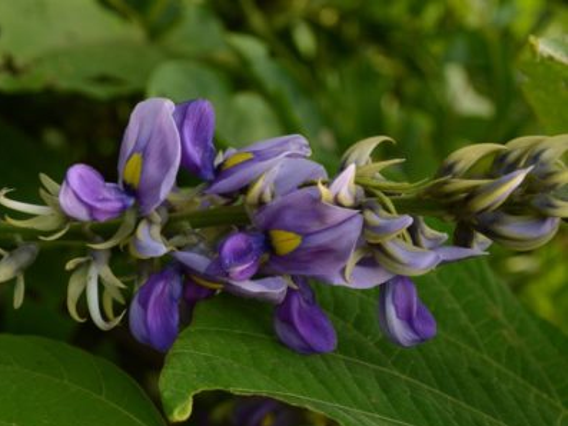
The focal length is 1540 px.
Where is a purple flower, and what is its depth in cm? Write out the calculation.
Position in the image: (133, 169)
Edges: (76, 219), (175, 123)
Apparent size = √((175 - 76)² + (219 - 123)²) = 138 px
Real size ≈ 2.1 cm
Distance from the camera = focal length × real size / apparent size = 1540 × 2.1 / 138 = 23.4 cm
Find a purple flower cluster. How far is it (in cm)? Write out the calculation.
Position in the image: (281, 228)
Edges: (10, 202), (551, 228)
Apparent size = √((551 - 10)² + (228 - 202)²) = 542 px
Real size ≈ 8.3 cm
Distance from the camera = focal length × real size / apparent size = 1540 × 8.3 / 542 = 23.6 cm
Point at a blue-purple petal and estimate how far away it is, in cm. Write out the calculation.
Position in the image: (152, 152)
Edges: (148, 213), (153, 97)
Apparent size = √((153 - 148)² + (213 - 97)²) = 116 px
Real size ≈ 1.8 cm
Distance from the camera = focal length × real size / apparent size = 1540 × 1.8 / 116 = 23.9 cm
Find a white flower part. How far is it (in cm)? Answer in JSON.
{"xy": [0, 270], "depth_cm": 24.0}
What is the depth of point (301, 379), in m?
0.24
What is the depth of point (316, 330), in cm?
24.4
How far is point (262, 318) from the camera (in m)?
0.25
